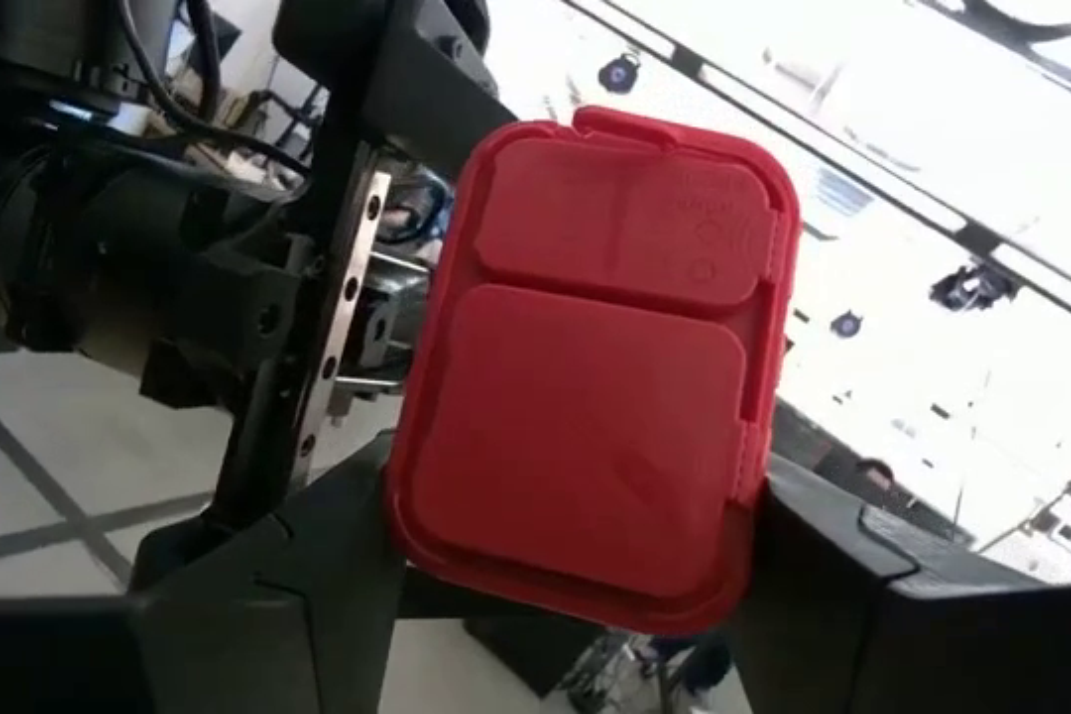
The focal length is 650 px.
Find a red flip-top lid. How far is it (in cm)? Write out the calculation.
Position in the image: (578, 465)
Opposite edges: (549, 607), (652, 122)
Apparent size = √((652 - 549)² + (607 - 122)²) = 496 px
True size ≈ 6.4 cm
Distance from the camera = focal length × true size / apparent size = 650 × 6.4 / 496 = 8.4 cm
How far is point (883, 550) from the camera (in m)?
0.07
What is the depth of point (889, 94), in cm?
264.2
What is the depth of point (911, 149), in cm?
273.1
